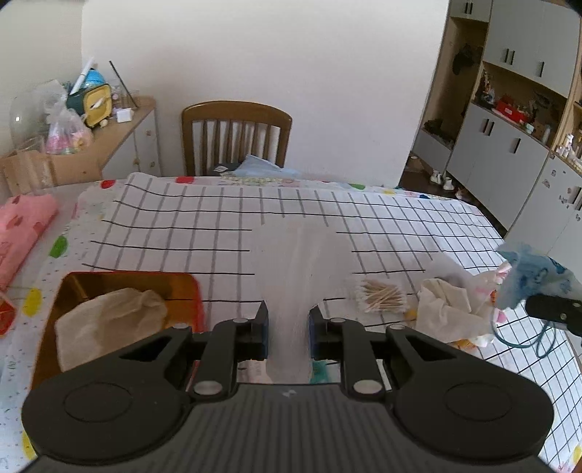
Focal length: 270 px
- How far is point (502, 183) from me, looking through this camera? Answer in centimeters. Round it. Spell it out.
- one hundred seventy-two centimetres
- Which is farther from the spot the photo was taken from, the thin white cloth near (302, 262) or point (101, 107)?
- point (101, 107)
- What's the distance from my viewpoint to point (232, 134)? Answer in centimeters. Round it. Spell it out.
- one hundred eight centimetres
